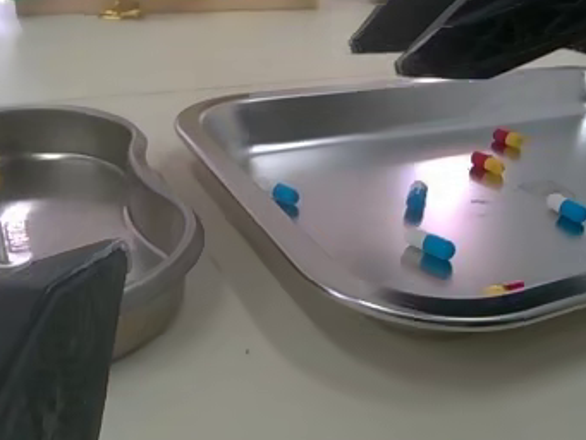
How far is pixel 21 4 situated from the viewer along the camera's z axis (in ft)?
1.973

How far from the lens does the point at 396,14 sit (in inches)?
10.97

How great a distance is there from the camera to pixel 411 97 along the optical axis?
0.369 metres

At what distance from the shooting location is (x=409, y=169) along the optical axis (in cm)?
32.1

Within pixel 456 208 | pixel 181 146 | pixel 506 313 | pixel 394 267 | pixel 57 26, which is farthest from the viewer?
pixel 57 26

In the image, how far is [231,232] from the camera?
0.829 ft

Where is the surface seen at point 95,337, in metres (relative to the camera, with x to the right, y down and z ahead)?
(-0.026, 0.015, 0.089)

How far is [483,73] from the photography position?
0.742 ft

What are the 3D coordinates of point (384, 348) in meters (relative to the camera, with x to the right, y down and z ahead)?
(0.026, 0.037, 0.195)

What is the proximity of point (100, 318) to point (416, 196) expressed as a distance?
207 mm

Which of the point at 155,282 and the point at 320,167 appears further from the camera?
the point at 320,167

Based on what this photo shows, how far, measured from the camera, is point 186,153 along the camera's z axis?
0.325 m

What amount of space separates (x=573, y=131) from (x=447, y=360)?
0.772 ft

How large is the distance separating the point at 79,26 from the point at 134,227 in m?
0.392

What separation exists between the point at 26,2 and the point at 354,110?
0.392 metres

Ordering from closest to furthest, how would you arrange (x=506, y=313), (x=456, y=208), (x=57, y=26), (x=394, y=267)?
(x=506, y=313) < (x=394, y=267) < (x=456, y=208) < (x=57, y=26)

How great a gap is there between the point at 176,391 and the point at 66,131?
0.543 feet

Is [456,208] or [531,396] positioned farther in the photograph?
[456,208]

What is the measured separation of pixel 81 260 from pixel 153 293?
0.301 ft

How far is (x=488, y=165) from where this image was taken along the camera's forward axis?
31.8 centimetres

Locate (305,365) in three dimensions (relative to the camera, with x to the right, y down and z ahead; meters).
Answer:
(0.003, 0.040, 0.186)

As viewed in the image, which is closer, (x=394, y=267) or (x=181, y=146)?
(x=394, y=267)

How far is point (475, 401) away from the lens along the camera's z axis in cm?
17.6
